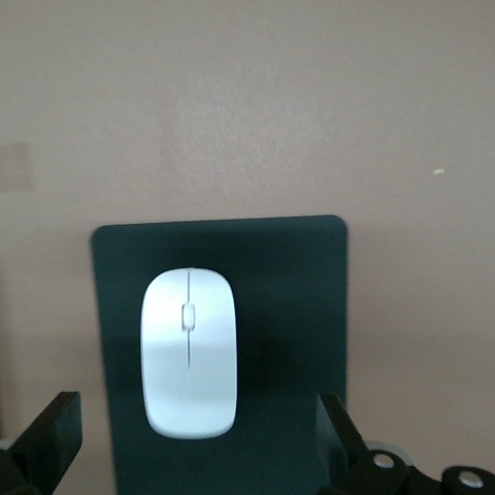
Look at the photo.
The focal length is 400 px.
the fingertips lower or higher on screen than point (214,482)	higher
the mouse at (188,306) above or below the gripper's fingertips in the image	above
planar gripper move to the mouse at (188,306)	left by 1 centimeter, up by 2 centimeters
